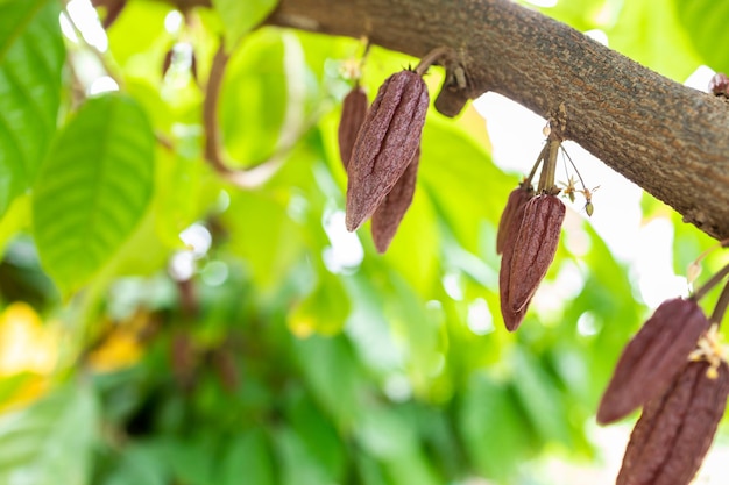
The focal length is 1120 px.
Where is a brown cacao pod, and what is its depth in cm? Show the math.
Pixel: (384, 144)
Edges: (351, 230), (415, 72)
Size in pixels = √((415 − 351)² + (230 − 72)²) = 170 px
Physical size ≈ 7.9 cm
Depth = focal length × physical size / size in pixels = 1120 × 7.9 / 170 = 52.0 cm
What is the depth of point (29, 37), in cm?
67.9
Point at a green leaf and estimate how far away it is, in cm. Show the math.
Pixel: (93, 188)
Edges: (61, 286), (126, 98)
Size in pixels = √((126 − 61)² + (286 − 98)²) = 199 px
Physical size ≈ 13.0 cm
Depth = focal length × physical size / size in pixels = 1120 × 13.0 / 199 = 73.2 cm
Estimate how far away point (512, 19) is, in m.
0.54
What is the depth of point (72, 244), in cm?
71.0
